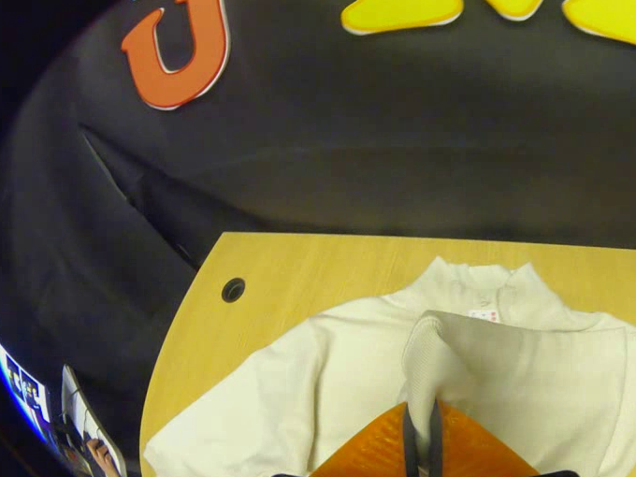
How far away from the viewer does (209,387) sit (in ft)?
1.389

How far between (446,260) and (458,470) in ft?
1.308

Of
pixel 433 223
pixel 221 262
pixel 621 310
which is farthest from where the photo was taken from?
pixel 221 262

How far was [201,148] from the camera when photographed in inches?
19.16

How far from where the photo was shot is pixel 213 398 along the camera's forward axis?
39.3 cm

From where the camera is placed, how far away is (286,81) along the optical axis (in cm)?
33.3

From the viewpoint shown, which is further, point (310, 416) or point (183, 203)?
point (183, 203)

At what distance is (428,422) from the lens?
0.103 meters

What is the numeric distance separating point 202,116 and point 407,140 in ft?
1.082

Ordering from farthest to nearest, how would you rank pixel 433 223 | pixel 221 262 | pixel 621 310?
pixel 221 262 → pixel 433 223 → pixel 621 310

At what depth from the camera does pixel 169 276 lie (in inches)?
29.89

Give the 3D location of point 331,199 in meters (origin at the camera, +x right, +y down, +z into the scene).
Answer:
(0.020, -0.071, 0.485)

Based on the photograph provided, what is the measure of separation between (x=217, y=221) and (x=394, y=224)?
0.421 metres

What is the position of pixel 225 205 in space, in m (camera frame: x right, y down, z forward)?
(-0.201, -0.081, 0.615)

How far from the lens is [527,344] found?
0.808ft

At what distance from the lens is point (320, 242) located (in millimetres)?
564

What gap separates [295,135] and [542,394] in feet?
1.566

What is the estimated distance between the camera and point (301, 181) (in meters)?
0.476

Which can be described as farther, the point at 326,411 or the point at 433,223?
the point at 433,223

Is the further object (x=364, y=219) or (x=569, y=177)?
(x=364, y=219)

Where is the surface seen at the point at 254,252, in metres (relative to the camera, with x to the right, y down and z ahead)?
(-0.136, 0.029, 0.625)

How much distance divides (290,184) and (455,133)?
0.278 metres

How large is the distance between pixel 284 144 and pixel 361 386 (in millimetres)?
384
